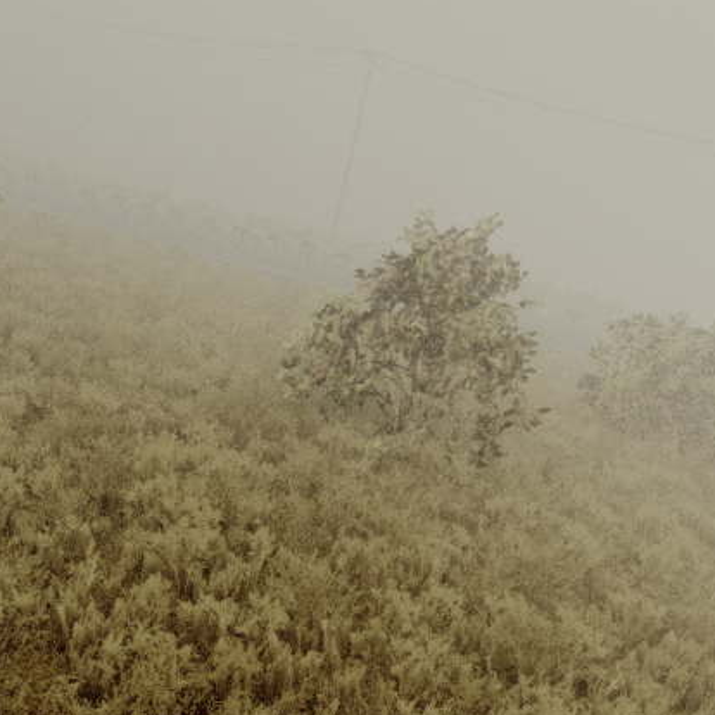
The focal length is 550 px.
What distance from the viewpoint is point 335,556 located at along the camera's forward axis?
228 inches

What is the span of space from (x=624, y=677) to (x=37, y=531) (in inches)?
220

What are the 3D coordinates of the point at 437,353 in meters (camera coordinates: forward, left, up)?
(8.23, -1.22, 0.05)

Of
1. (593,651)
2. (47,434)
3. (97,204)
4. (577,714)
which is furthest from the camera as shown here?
(97,204)

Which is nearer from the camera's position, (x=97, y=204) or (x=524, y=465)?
(x=524, y=465)

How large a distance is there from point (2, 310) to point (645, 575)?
1112cm

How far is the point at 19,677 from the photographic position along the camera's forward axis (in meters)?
3.75

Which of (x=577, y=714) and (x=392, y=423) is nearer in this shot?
(x=577, y=714)

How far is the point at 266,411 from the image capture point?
879 centimetres

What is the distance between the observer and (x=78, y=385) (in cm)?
803

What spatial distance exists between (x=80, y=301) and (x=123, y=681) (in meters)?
9.67

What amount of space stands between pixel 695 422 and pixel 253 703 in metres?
11.0

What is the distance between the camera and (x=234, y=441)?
25.9 ft

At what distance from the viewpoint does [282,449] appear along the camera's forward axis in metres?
7.63

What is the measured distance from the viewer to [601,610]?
5860 millimetres

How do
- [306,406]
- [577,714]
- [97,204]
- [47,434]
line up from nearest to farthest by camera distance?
[577,714], [47,434], [306,406], [97,204]

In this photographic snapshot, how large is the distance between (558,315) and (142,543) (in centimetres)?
2899

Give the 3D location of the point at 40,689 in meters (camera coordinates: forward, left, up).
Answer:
(3.77, 2.14, -2.26)

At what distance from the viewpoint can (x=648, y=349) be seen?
12.2 metres

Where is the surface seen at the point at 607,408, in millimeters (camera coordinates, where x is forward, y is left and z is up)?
(10926, -5068, -1042)

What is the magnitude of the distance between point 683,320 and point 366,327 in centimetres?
753

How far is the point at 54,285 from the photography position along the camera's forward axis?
12714mm

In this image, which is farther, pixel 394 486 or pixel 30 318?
pixel 30 318
